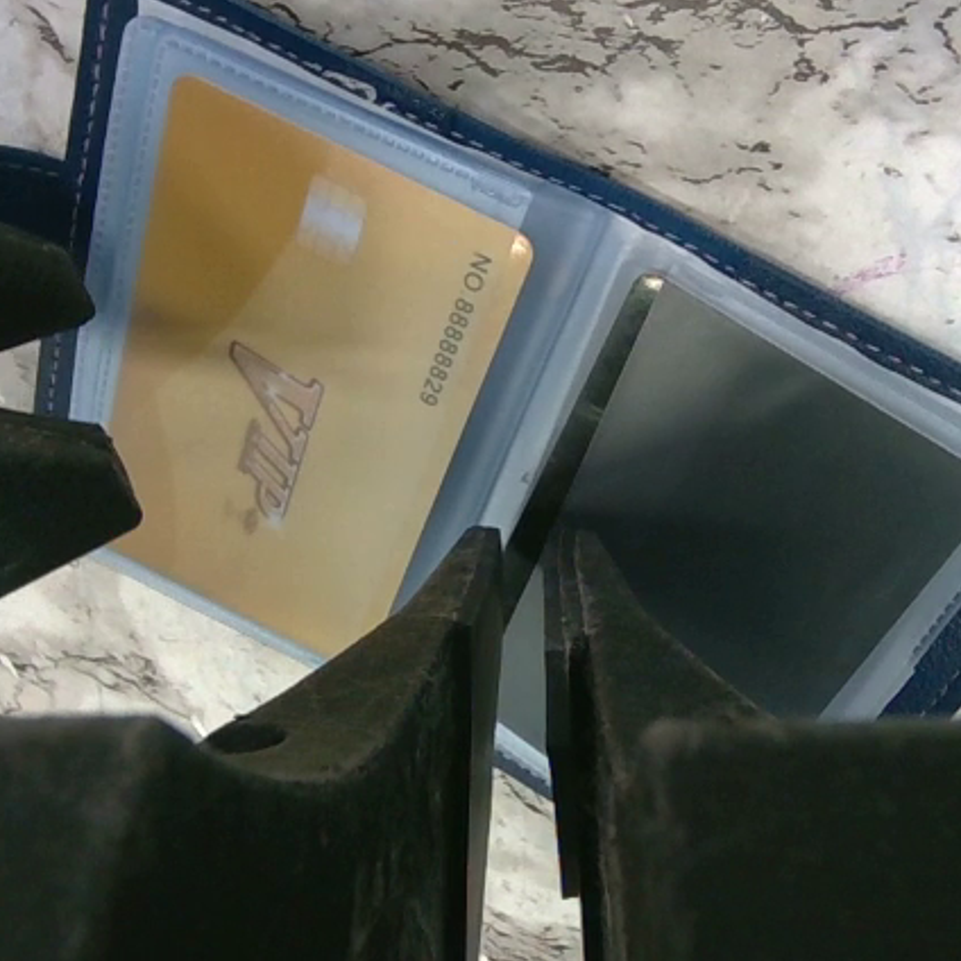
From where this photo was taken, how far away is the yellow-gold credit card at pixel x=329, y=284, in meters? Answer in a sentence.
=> The distance between the lens and the yellow-gold credit card at pixel x=329, y=284 is 0.14 m.
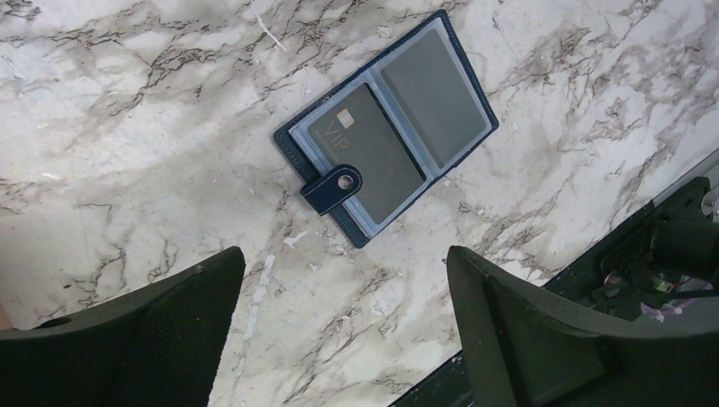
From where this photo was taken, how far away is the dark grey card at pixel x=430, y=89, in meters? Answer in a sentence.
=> The distance between the lens and the dark grey card at pixel x=430, y=89 is 0.26 m.
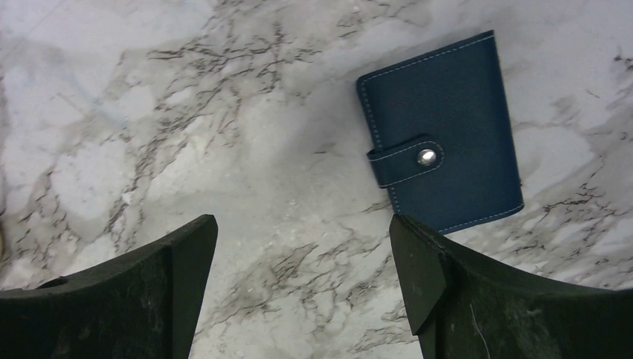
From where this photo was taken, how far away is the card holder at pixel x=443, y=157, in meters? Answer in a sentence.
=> The distance between the lens and the card holder at pixel x=443, y=157 is 0.18 m.
